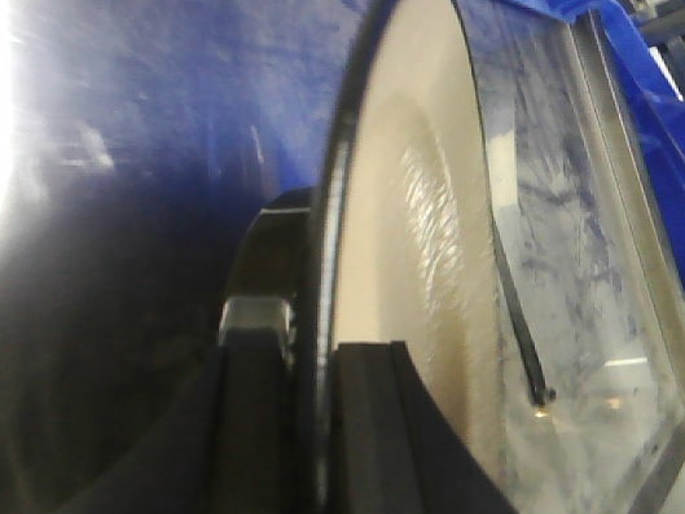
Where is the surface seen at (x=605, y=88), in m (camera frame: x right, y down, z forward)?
(0.270, -0.174, 0.669)

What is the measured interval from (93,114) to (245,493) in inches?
5.67

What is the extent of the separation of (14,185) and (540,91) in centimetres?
45.8

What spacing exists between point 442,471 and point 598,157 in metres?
0.628

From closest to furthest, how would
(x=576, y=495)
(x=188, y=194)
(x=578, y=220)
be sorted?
(x=188, y=194), (x=576, y=495), (x=578, y=220)

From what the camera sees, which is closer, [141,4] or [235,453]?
[235,453]

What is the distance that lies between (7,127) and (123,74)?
0.148ft

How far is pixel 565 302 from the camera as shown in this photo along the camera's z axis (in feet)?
1.539

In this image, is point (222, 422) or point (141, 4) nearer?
point (222, 422)

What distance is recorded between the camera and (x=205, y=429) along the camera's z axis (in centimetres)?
8.6

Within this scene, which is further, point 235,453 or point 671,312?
point 671,312

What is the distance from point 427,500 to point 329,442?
17 mm

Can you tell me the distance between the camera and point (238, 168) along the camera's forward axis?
22.8 centimetres

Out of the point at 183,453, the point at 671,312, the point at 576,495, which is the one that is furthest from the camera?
the point at 671,312

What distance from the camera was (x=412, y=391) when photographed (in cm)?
9.8

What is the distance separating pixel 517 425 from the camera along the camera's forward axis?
365mm

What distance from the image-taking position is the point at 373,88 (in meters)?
0.121

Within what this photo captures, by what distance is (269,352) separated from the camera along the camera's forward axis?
103 mm

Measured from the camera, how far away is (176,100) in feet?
0.695

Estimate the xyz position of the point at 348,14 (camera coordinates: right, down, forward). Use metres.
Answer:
(0.003, -0.120, 0.312)

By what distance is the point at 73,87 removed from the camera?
182 millimetres

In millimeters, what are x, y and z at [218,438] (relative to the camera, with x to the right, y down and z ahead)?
(-17, 24, 86)

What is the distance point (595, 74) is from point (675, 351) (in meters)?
0.299
